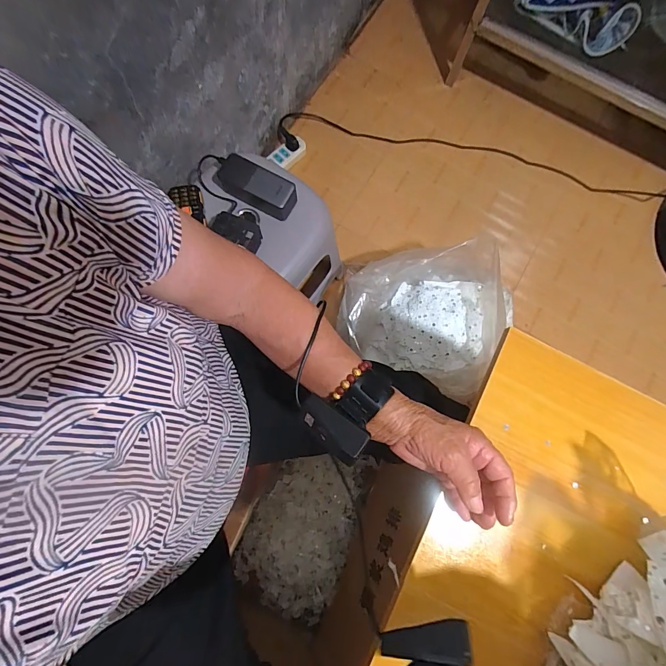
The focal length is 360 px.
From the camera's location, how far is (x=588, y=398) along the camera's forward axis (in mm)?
402

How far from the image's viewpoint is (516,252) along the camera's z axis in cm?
96.8

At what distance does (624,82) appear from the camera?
2.889 feet

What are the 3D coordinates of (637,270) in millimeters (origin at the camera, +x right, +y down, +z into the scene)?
(787, -162, 925)

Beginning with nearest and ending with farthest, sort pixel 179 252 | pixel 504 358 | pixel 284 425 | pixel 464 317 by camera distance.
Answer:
pixel 179 252, pixel 504 358, pixel 284 425, pixel 464 317

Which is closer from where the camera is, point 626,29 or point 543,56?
point 626,29

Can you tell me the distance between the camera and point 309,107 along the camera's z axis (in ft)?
3.176

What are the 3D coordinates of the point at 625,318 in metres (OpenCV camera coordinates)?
(0.742, -0.037, 0.910)

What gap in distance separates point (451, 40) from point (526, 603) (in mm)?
1324

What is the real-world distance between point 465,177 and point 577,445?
0.798m

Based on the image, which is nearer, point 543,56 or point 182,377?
point 182,377

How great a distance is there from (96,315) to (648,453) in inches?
21.42

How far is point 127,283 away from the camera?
0.242 metres

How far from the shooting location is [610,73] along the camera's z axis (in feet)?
2.904

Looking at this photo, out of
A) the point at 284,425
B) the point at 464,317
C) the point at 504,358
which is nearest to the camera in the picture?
the point at 504,358

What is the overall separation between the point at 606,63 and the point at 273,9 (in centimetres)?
81.5

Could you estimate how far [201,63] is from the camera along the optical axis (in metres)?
0.608

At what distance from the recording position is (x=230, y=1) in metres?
0.592

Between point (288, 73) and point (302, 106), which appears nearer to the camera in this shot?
point (288, 73)

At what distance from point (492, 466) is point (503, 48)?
1.058m

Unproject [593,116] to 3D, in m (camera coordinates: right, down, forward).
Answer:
(0.697, -0.579, 0.959)

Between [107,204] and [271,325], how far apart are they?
172 millimetres

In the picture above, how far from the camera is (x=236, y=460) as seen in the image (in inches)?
16.30
